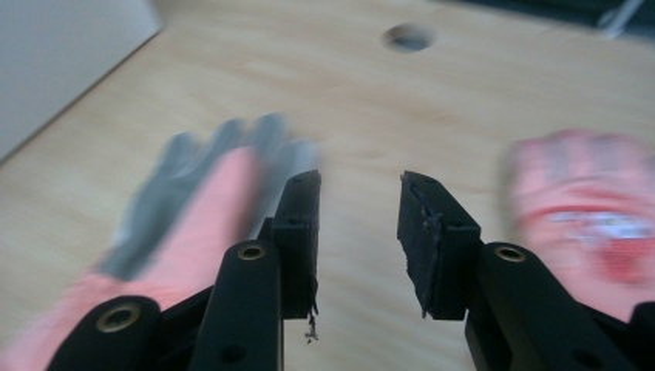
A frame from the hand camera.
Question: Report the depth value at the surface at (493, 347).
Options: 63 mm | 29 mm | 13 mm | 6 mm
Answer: 63 mm

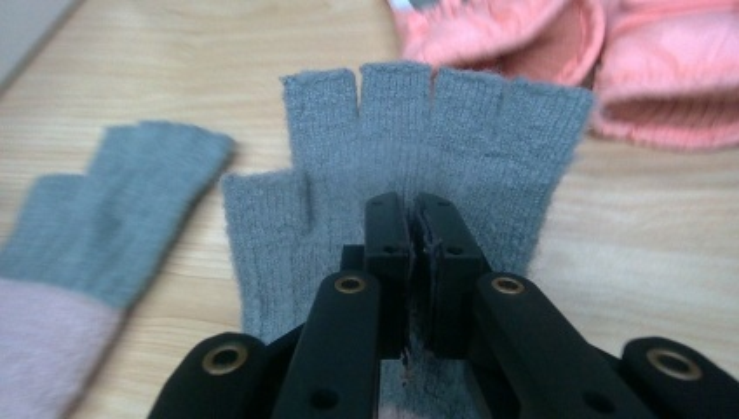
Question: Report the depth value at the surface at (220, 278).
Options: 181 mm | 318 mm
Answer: 181 mm

